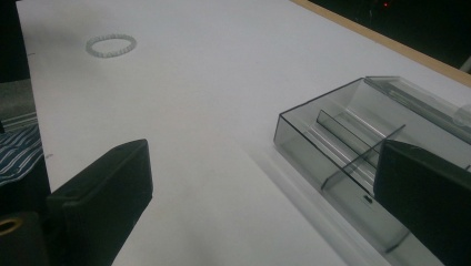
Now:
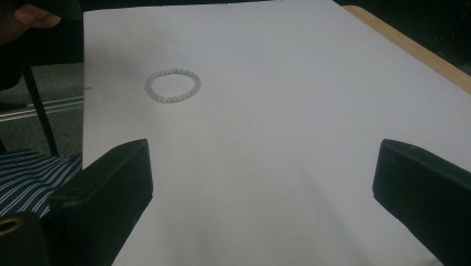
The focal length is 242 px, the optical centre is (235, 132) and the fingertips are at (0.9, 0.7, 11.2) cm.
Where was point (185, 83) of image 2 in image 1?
[123, 43]
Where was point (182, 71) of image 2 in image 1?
[119, 35]
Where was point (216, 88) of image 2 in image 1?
[150, 44]
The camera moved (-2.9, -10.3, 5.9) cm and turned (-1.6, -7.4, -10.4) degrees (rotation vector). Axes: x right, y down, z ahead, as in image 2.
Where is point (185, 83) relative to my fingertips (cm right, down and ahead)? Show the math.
Match in image 1: (123, 43)
Lens distortion: small
Corrected for the turn = (123, 43) rotated by (1.6, 7.4, 10.4) degrees = (175, 24)
Shift in y = 24 - 83 = -59 px
Pixels from centre = 24 - 132 = -108 px
Depth = (focal length * move down - pixels from centre * move ahead) / shift = (242 * (-10.3) - (-108) * 5.9) / (-59) = (-2492.6 - (-637.2)) / (-59) = -1855.4 / (-59) = 31.4 cm
Right of the camera = (x - centre x) * depth / focal length = (185 - 235) * 31.4 / 242 = -6.5 cm
Down from the camera = (y - centre y) * depth / focal length = (83 - 132) * 31.4 / 242 = -6.4 cm
Offset = (right, down, depth) - fingertips = (-6.5, -6.4, 31.4) - (0.9, 0.7, 11.2) = (-7.4, -7.1, 20.2) cm
Would the fingertips close on that exact spot? no
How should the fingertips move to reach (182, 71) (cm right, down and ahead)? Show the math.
Match in image 1: (119, 35)
Lens distortion: small
Corrected for the turn = (119, 35) rotated by (1.6, 7.4, 10.4) degrees = (173, 16)
Shift in y = 16 - 71 = -55 px
Pixels from centre = 16 - 132 = -116 px
Depth = (focal length * move down - pixels from centre * move ahead) / shift = (242 * (-10.3) - (-116) * 5.9) / (-55) = (-2492.6 - (-684.4)) / (-55) = -1808.2 / (-55) = 32.9 cm
Right of the camera: about -7.1 cm
Down from the camera: about -8.4 cm
Offset = (right, down, depth) - fingertips = (-7.1, -8.4, 32.9) - (0.9, 0.7, 11.2) = (-8.0, -9.1, 21.7) cm
Would the fingertips close on that exact spot? no
